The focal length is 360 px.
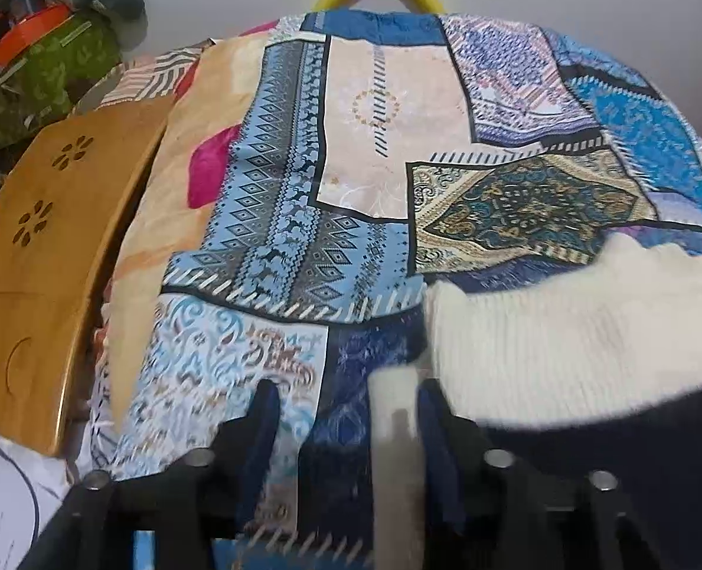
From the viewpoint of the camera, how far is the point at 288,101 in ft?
1.192

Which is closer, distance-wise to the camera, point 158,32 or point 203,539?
point 203,539

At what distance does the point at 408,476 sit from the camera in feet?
0.463

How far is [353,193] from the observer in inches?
13.05

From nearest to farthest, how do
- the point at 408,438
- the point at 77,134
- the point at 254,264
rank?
the point at 408,438
the point at 254,264
the point at 77,134

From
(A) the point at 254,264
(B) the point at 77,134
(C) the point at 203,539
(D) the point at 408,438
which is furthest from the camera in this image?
(B) the point at 77,134

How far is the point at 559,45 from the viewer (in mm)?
412

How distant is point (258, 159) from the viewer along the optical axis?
0.310 metres

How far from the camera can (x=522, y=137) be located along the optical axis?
0.363 m

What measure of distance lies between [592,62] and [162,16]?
1.367 meters

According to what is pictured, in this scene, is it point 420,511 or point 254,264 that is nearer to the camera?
point 420,511

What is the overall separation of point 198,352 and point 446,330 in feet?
0.474

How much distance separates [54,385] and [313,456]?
0.888 feet

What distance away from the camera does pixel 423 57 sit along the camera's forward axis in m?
0.411

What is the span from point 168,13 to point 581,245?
57.71 inches

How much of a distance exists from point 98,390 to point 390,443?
0.935ft

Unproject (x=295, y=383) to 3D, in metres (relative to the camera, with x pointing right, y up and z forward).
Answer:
(-0.033, -0.058, 0.209)

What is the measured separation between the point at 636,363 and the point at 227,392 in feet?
0.766

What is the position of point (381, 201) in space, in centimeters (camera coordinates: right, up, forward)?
(2.9, 8.0, 34.1)

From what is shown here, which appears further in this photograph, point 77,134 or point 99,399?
point 77,134

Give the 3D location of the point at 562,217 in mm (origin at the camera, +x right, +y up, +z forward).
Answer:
(182, 60, 272)

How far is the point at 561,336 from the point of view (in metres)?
0.163

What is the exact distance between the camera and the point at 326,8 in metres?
0.974
